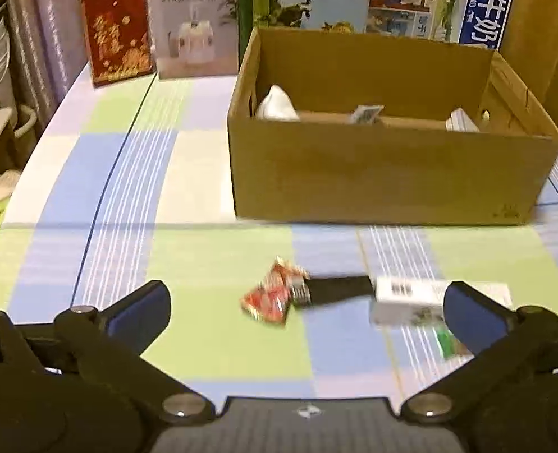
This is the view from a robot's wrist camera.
Which has the lower depth value, the white package near (196, 18) or the open carton near (392, 170)?
A) the open carton
B) the white package
Answer: A) the open carton
Which has the lower depth value, the surface at (62, 204) or the black stick near (338, 289)?
A) the surface at (62, 204)
B) the black stick near (338, 289)
Answer: B) the black stick near (338, 289)
Which has the lower depth value, the surface at (0, 335) or the table near (217, 342)?
A) the surface at (0, 335)
B) the table near (217, 342)
Answer: A) the surface at (0, 335)
Which has the lower depth value, the white box near (422, 302) or the surface at (305, 183)?
A) the surface at (305, 183)
B) the white box near (422, 302)
Answer: B) the white box near (422, 302)
closer one? the red packet near (269, 298) / the surface at (176, 79)
A) the red packet near (269, 298)
B) the surface at (176, 79)
Answer: A) the red packet near (269, 298)
I'd like the distance from the camera to the surface at (51, 287).
A) 0.536m
B) 0.372m
Answer: B) 0.372m
Give the depth of the surface at (8, 262) relative to the camera.
A) 0.387m
B) 0.607m
Answer: A) 0.387m
